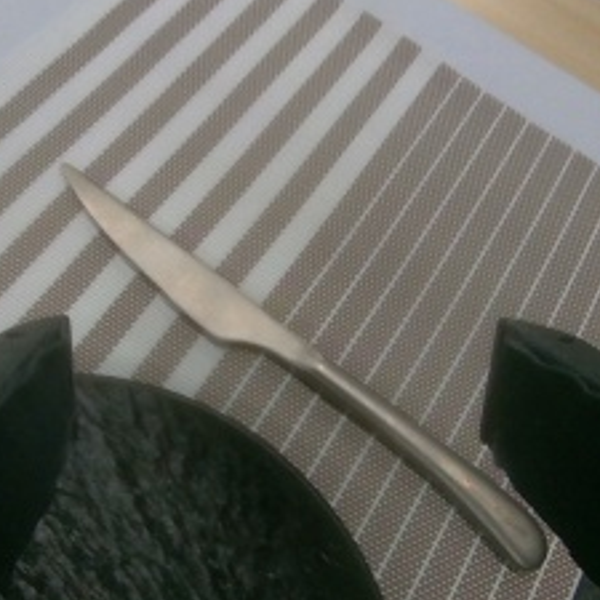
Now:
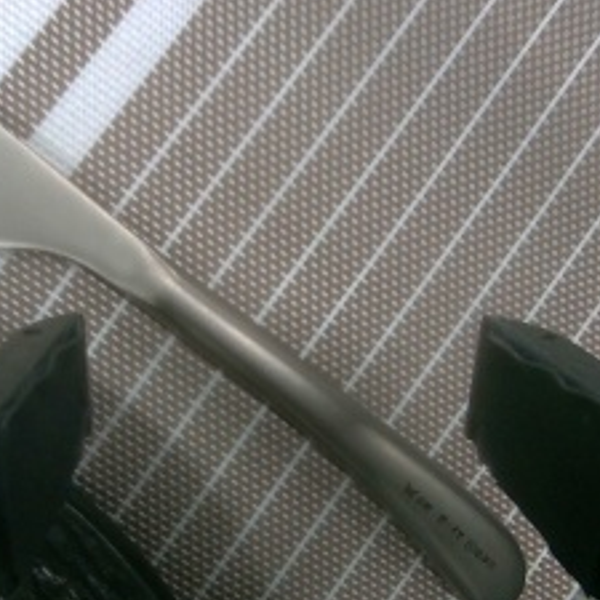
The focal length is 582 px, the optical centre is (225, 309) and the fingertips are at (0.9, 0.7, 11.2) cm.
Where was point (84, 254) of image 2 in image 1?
[268, 346]
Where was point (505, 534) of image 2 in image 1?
[533, 522]
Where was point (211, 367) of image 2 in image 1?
[340, 412]
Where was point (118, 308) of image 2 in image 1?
[286, 378]
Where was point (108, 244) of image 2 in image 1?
[281, 341]
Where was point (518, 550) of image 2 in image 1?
[543, 534]
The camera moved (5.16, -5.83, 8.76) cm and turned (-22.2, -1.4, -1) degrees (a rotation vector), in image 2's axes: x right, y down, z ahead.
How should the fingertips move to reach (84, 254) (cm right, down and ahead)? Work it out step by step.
Match in image 1: (268, 346)
Lens distortion: small
Corrected for the turn = (268, 346) rotated by (22.2, 1.4, 1) degrees = (287, 114)
Parallax in x = 287 − 84 = 203 px
Pixels from centre = 287 − 225 = 62 px
Depth = (focal length × move right − pixels from centre × move ahead) / parallax = (582 × 5.16 − 62 × 8.76) / 203 = (3003.12 − 543.12) / 203 = 2460 / 203 = 12.1 cm
Right of the camera = (x − centre x) × depth / focal length = (84 − 225) × 12.1 / 582 = -2.9 cm
Down from the camera = (y − centre y) × depth / focal length = (254 − 309) × 12.1 / 582 = -1.1 cm
From the fingertips = (right, down, depth) − fingertips = (-2.9, -1.1, 12.1) − (0.9, 0.7, 11.2) = (-3.8, -1.8, 0.9) cm
Between the fingers? maybe
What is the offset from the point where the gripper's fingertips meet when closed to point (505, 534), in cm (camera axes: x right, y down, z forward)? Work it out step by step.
Match in image 1: (533, 522)
Lens distortion: small
Corrected for the turn = (533, 522) rotated by (22.2, 1.4, 1) degrees = (530, 294)
Parallax in y = 294 − 534 = -240 px
Pixels from centre = 294 − 309 = -15 px
Depth = (focal length × move down − pixels from centre × move ahead) / parallax = (582 × (-5.83) − (-15) × 8.76) / (-240) = (-3393.06 − (-131.4)) / (-240) = -3261.66 / (-240) = 13.6 cm
Right of the camera = (x − centre x) × depth / focal length = (505 − 225) × 13.6 / 582 = 6.5 cm
Down from the camera = (y − centre y) × depth / focal length = (534 − 309) × 13.6 / 582 = 5.3 cm
From the fingertips = (right, down, depth) − fingertips = (6.5, 5.3, 13.6) − (0.9, 0.7, 11.2) = (5.6, 4.6, 2.4) cm
Between the fingers? no
